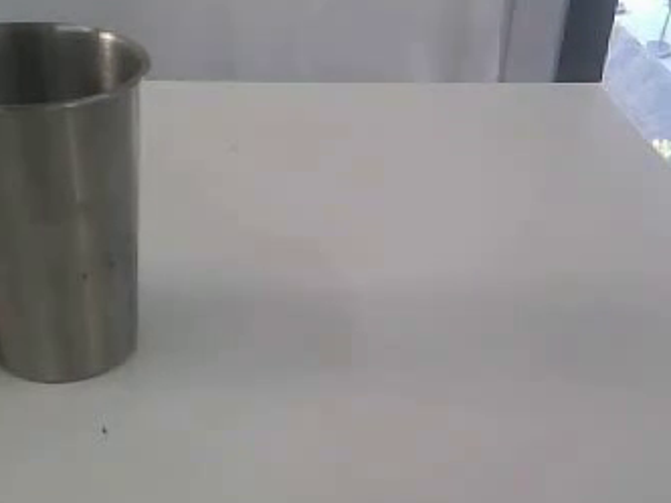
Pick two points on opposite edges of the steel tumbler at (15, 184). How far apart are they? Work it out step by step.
True span ≈ 13.7 cm
Endpoints: (7, 369), (23, 22)
Apparent span = √((23 - 7)² + (369 - 22)²) = 347 px
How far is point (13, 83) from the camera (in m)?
0.392
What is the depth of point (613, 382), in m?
0.448
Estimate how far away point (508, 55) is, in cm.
80.3
